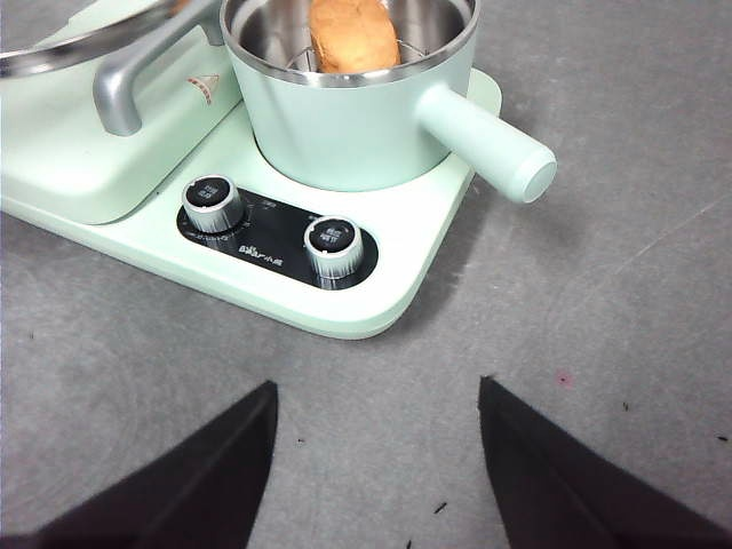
move needed by the fingertips to reach the mint-green appliance at (110, 136), gripper frame
The mint-green appliance at (110, 136) is 16.7cm to the left, 3.4cm up and 23.2cm forward.
What's the distance from the claw tips to the steel handle at (122, 65)?
Looks like 28.7cm.
